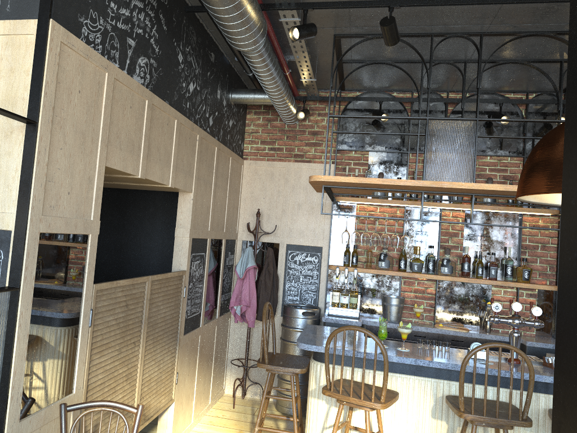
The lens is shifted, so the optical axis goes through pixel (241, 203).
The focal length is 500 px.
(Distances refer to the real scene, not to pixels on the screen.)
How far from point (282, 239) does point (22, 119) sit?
12.1 feet

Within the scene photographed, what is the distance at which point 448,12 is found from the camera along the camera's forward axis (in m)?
3.37

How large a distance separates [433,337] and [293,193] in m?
1.97

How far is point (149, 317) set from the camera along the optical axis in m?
3.23

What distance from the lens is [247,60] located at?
3537 millimetres

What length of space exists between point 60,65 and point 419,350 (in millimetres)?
3030

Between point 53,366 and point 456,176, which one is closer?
point 53,366

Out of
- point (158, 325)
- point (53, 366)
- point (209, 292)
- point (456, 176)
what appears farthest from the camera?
point (209, 292)

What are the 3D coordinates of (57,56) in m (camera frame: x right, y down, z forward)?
(-0.78, -0.62, 2.09)

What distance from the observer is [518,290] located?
472 cm

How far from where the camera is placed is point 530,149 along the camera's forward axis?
15.8ft

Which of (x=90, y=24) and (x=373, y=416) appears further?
(x=373, y=416)

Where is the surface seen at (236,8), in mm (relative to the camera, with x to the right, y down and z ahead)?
(-29, -1053, 2684)

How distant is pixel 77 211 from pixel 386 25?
2038 mm

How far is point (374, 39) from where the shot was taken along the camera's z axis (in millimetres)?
3856

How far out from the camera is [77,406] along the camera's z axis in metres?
2.18

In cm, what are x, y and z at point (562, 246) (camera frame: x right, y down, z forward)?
(23, 3, 36)

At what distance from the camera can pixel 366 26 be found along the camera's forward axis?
3.69 m

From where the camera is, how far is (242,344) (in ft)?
17.5

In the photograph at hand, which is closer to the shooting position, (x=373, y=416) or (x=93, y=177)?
(x=93, y=177)

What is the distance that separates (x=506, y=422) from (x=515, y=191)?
1.43m

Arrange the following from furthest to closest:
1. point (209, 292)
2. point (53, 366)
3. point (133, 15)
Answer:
point (209, 292), point (133, 15), point (53, 366)

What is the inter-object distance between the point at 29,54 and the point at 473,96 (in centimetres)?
437
